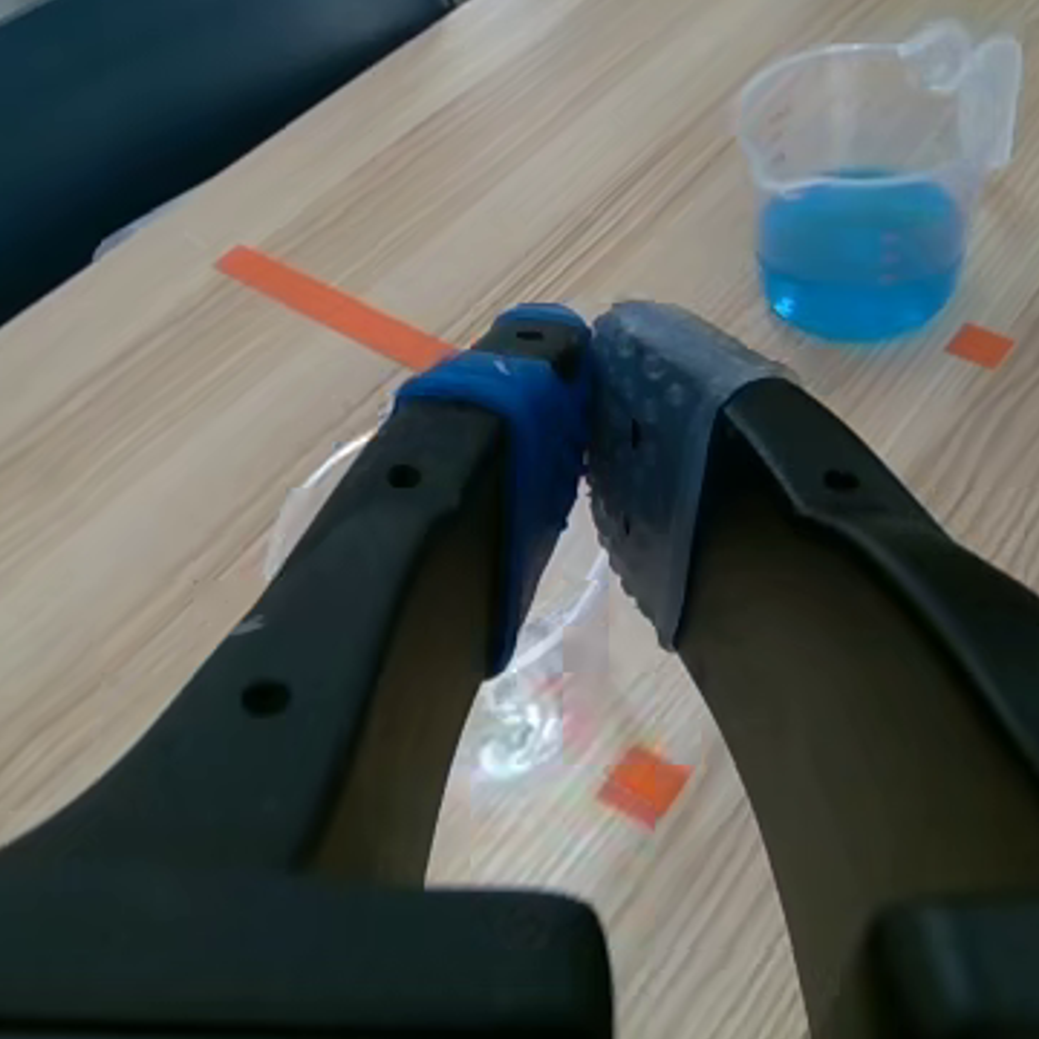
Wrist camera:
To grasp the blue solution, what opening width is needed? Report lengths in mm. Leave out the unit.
73
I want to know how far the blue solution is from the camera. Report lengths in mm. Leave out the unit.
408
